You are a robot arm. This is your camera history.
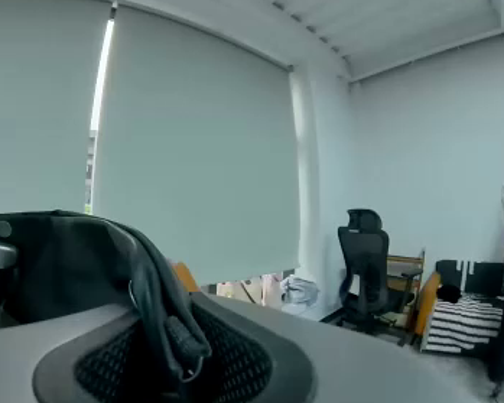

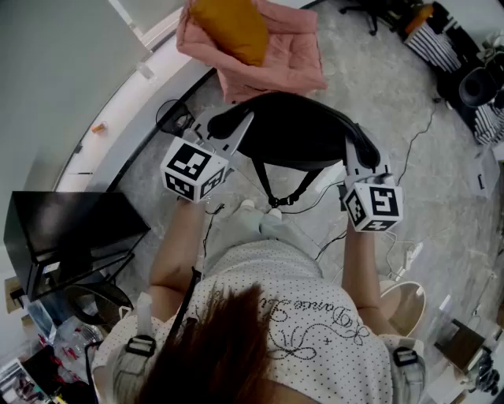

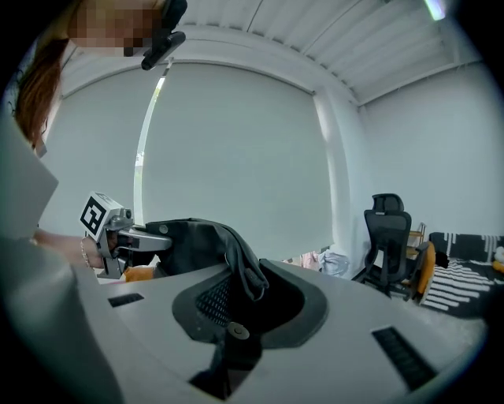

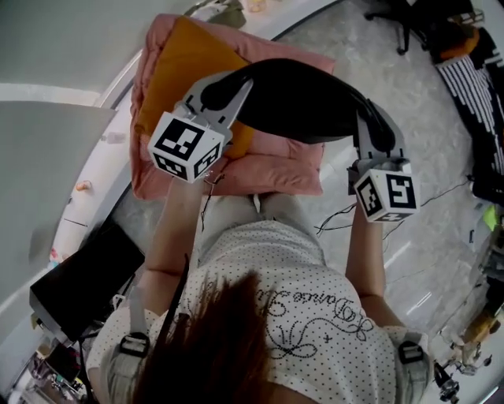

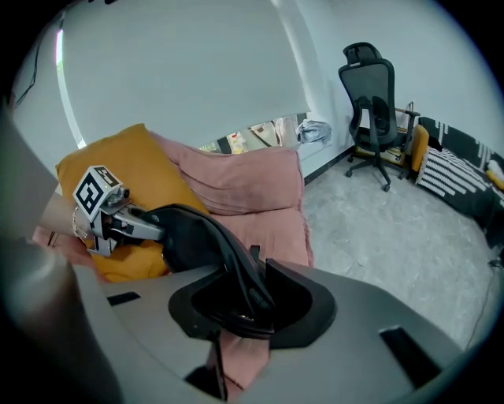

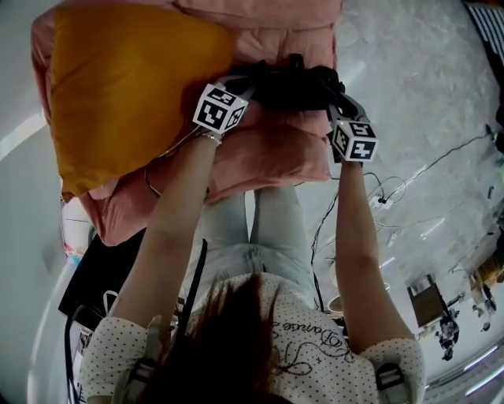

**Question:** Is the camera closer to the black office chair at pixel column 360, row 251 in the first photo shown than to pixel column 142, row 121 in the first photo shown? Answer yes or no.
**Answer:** no

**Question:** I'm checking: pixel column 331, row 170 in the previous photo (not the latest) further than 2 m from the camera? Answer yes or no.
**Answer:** no

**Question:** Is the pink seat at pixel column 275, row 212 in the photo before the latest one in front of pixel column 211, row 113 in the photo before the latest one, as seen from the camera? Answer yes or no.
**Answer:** yes

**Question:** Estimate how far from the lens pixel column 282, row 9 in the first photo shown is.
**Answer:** 1.7 m or so.

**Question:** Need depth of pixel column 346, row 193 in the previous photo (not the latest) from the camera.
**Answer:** 0.9 m or so.

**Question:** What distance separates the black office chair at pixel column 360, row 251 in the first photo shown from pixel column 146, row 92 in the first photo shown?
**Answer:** ~2.0 m

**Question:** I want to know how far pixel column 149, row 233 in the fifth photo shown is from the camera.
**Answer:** 0.2 m, roughly.

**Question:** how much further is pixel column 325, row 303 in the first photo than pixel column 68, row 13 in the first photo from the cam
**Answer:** Something like 1.4 m.

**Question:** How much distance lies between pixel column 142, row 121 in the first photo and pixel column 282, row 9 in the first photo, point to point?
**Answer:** Approximately 1.7 m.

